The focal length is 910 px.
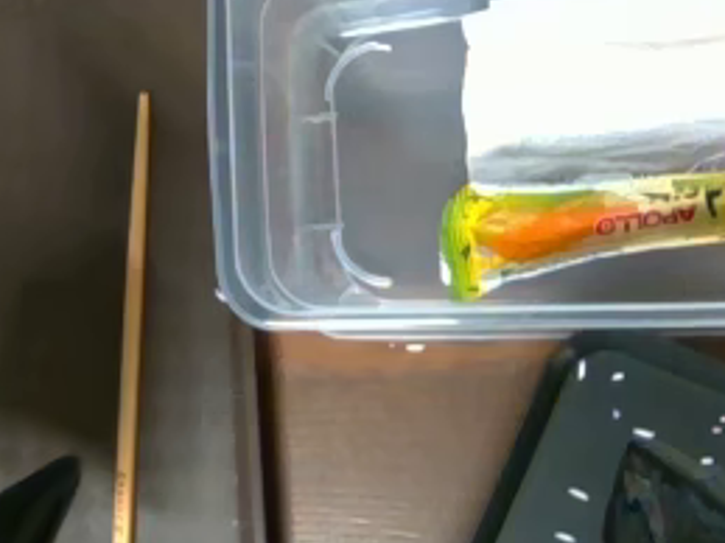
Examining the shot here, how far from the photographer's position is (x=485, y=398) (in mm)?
373

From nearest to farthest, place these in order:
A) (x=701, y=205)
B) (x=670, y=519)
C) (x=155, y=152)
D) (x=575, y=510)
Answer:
(x=670, y=519)
(x=701, y=205)
(x=575, y=510)
(x=155, y=152)

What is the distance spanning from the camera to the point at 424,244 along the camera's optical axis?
0.372 metres

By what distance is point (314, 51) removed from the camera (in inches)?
14.58

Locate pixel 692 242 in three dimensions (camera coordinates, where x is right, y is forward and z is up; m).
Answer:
(0.107, 0.338, 0.011)

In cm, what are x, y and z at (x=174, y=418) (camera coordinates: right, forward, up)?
(-8.1, 38.8, -6.3)

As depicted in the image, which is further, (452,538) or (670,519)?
(452,538)

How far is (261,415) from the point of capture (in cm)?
38.4

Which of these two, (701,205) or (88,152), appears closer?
(701,205)

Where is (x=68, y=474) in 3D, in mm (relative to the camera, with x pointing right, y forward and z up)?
(-113, 344, -79)

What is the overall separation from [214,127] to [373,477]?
0.535 ft

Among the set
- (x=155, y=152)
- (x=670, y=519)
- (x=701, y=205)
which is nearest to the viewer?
(x=670, y=519)

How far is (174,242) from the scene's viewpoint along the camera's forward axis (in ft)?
1.288

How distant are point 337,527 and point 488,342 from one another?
9.4cm

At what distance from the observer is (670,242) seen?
33.9cm

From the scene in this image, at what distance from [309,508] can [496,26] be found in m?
0.202

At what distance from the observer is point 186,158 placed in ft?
1.292

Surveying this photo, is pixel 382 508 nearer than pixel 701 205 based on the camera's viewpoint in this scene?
No

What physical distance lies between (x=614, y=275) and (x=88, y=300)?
0.214 m

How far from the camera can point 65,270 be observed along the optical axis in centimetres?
40.1

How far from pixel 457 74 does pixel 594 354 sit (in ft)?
0.384

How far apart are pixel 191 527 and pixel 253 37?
0.675 feet

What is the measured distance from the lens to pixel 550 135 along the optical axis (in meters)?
0.352
